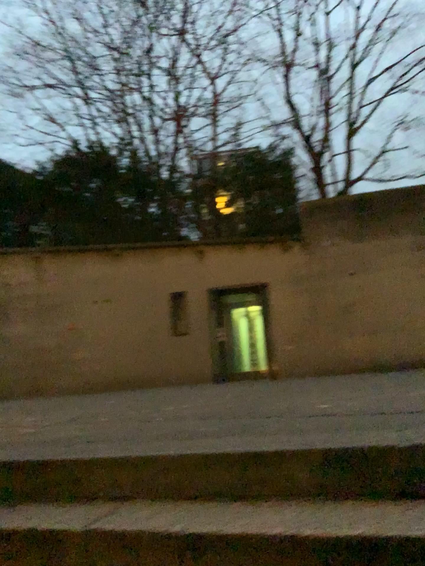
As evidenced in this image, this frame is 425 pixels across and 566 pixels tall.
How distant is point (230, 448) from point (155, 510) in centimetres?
35

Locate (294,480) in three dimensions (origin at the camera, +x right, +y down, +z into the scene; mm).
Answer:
(279, 685, 1596)

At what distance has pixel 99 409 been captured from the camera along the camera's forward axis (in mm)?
4531

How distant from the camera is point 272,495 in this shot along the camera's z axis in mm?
1611

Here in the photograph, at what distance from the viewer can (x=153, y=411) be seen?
161 inches

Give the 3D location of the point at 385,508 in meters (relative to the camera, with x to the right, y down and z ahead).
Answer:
(0.50, 0.66, 1.35)

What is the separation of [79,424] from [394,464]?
117 inches

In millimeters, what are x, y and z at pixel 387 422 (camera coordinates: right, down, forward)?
(652, 540, 1756)

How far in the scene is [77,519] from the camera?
62.3 inches

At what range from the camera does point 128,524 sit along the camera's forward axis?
4.95 ft

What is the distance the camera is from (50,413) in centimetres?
441

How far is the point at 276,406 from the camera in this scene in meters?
4.00

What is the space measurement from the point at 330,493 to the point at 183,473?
0.53 metres

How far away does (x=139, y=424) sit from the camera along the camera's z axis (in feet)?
11.5

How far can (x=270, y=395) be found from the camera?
434 centimetres
